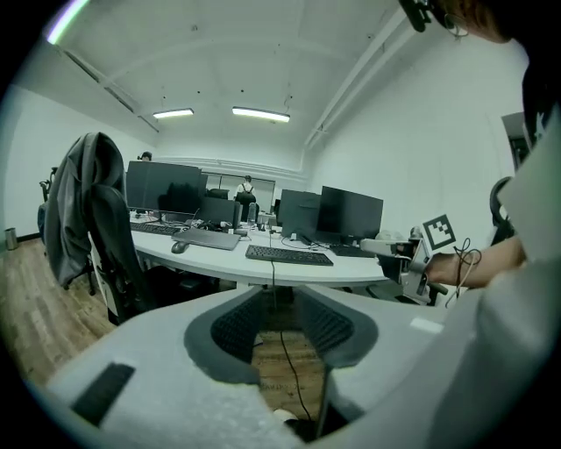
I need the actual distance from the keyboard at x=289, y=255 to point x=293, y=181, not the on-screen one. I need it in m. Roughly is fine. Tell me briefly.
Just about 3.5 m.
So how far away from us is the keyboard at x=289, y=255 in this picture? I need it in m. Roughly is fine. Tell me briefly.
0.7 m from the camera.
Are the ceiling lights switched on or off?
Switched on
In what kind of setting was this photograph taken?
An office
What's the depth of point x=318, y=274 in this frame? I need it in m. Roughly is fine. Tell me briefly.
About 0.5 m.
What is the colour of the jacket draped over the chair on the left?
The jacket is dark grey.
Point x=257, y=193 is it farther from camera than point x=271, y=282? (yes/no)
Yes.
